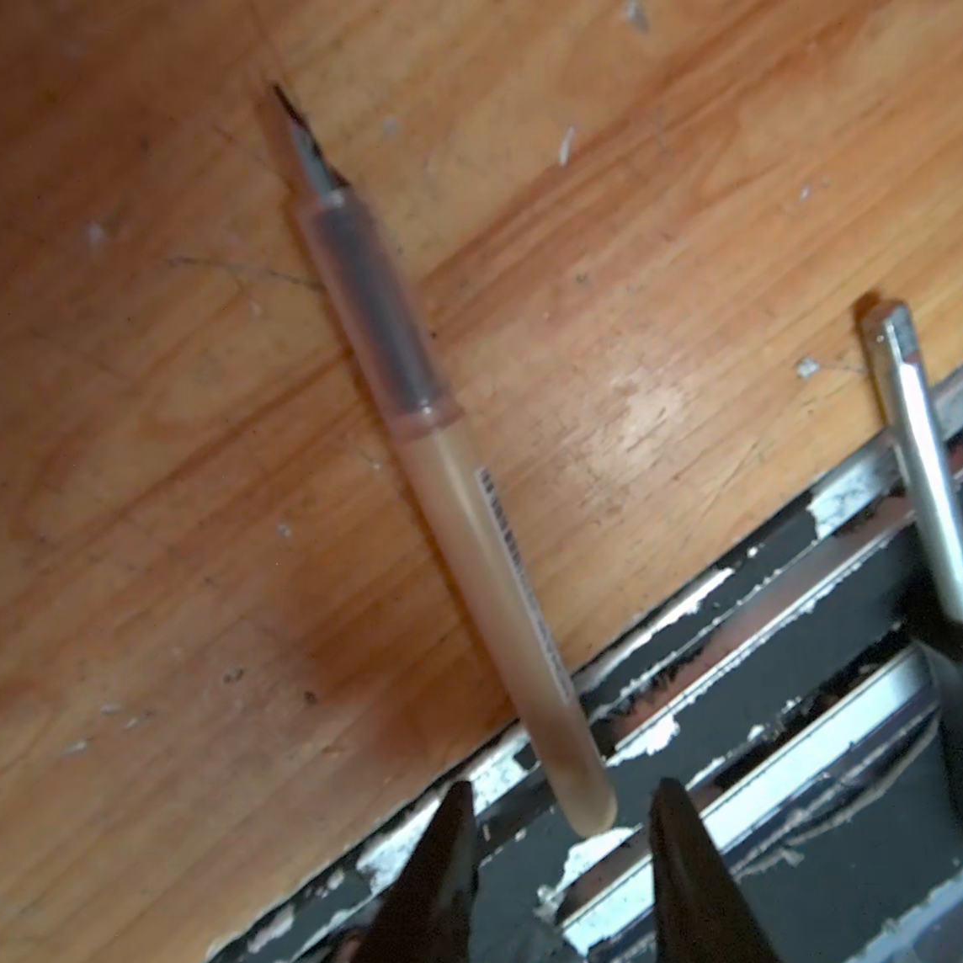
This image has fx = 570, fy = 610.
the tan pen grip opening ... 1.1 centimetres.
length estimate for the tan pen ... 13.1 centimetres.
